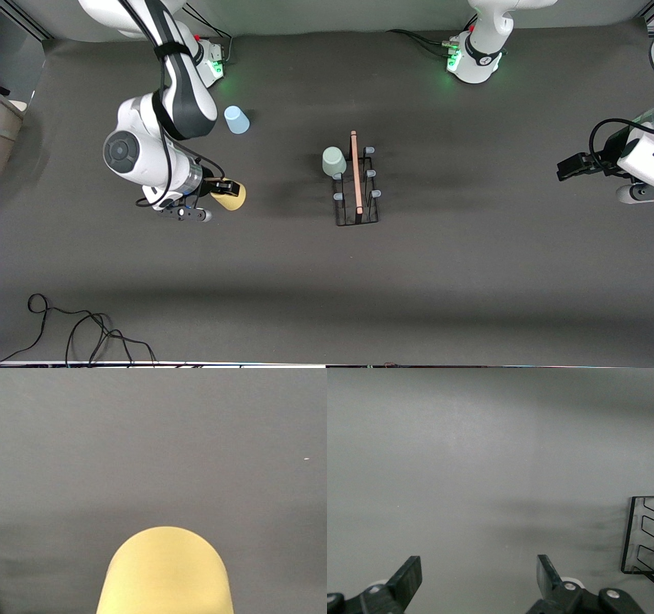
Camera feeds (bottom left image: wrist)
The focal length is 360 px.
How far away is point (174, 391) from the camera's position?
342 millimetres

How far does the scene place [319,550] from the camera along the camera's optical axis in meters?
0.350

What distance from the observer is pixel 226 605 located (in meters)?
0.136

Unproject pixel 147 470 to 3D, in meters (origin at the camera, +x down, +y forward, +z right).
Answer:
(-0.020, 0.364, -0.016)

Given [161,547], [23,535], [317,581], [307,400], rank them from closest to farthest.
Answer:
1. [161,547]
2. [307,400]
3. [317,581]
4. [23,535]

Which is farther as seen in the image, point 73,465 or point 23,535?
point 23,535

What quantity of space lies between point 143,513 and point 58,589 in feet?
0.473

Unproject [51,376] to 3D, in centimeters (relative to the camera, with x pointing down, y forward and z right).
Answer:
(-11.1, 36.0, -10.9)

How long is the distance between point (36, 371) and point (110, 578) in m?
0.271

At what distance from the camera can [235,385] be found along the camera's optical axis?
331mm

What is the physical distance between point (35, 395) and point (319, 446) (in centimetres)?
28.2

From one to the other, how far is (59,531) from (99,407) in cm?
14.2

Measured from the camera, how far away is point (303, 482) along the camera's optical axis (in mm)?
338

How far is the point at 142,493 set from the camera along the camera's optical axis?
14.58 inches

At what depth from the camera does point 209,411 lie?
340 mm

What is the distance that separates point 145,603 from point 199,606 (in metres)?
0.020

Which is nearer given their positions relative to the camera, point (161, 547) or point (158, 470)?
point (161, 547)

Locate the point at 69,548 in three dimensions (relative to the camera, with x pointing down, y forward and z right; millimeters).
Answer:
(65, 400, -106)

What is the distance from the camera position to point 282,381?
1.059ft

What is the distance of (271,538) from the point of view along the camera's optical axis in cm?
35.6

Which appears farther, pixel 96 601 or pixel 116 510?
pixel 96 601

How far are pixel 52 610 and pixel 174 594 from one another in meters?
0.342

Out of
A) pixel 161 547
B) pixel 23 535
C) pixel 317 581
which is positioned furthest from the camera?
pixel 23 535
